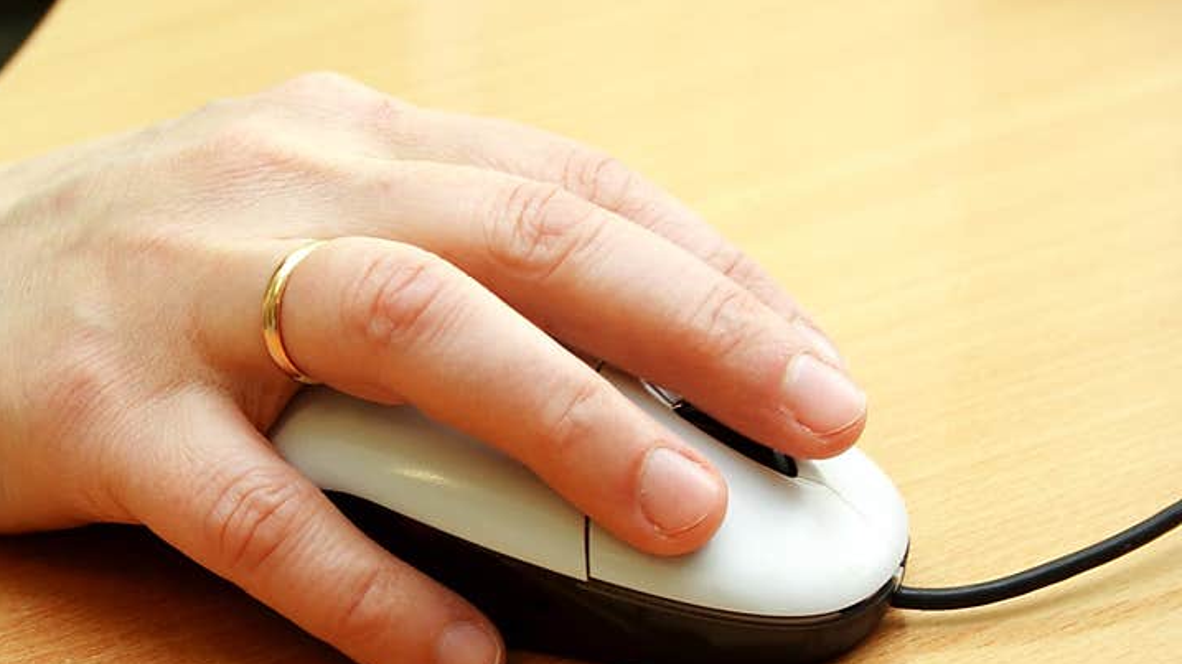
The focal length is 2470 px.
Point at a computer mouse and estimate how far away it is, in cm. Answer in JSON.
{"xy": [597, 582], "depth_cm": 38.9}
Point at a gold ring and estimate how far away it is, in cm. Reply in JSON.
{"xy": [276, 310], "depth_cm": 40.3}
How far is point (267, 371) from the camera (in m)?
0.409
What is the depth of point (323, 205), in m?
0.426
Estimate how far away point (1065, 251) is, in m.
0.504
